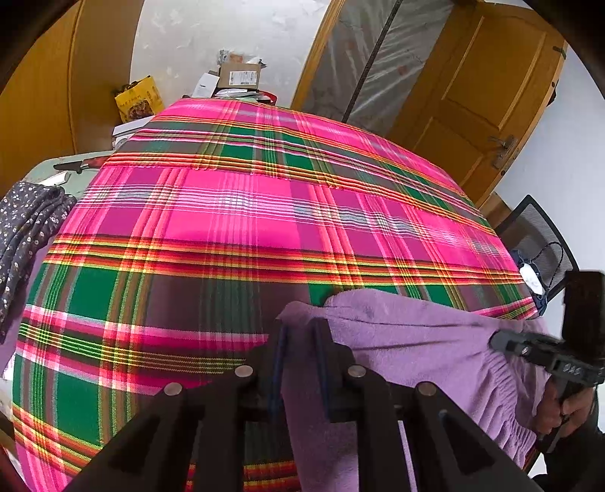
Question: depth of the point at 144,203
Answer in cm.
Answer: 16.2 centimetres

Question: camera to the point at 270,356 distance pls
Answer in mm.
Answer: 87 millimetres

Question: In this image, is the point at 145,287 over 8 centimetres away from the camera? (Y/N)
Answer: Y

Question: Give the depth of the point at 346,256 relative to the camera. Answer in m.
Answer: 0.193 metres

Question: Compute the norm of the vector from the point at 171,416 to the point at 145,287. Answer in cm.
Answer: 9.8 centimetres

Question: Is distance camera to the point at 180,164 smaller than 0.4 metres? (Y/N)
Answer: Y

